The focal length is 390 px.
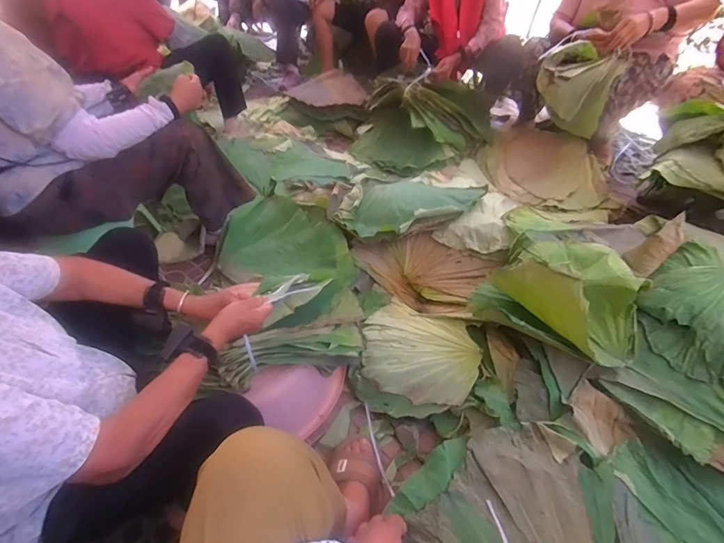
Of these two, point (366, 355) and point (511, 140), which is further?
point (511, 140)

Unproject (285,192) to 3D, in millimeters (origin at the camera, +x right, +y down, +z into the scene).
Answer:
(-290, -298, 1483)

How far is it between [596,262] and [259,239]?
103.3 centimetres

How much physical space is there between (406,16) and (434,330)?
154.4 cm

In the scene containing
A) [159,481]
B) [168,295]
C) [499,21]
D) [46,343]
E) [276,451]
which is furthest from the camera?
[499,21]

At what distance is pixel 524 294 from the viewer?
2.656 feet

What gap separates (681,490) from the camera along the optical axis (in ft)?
2.49

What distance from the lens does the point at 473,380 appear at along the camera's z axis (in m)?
0.92

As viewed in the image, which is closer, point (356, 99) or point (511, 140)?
point (511, 140)

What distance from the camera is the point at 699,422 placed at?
0.82m

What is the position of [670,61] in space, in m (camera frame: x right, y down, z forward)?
(1.196, -0.815, 1.527)

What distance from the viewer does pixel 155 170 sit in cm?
112.5

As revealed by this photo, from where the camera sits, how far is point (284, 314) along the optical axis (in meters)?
0.88

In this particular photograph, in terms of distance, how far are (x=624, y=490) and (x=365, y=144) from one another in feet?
5.23

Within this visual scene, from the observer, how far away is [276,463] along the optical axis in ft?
1.54

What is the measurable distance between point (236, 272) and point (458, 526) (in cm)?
96.6

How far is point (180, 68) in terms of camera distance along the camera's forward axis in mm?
1201

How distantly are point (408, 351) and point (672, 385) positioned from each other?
57.1 cm

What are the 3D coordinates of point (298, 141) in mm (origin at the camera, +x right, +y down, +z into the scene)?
(-299, -610, 1850)

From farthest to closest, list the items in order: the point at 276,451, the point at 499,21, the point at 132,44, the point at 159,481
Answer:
the point at 499,21 → the point at 132,44 → the point at 159,481 → the point at 276,451

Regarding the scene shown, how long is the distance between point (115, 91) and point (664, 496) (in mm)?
1827

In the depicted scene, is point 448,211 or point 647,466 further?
point 448,211

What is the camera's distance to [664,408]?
33.59 inches
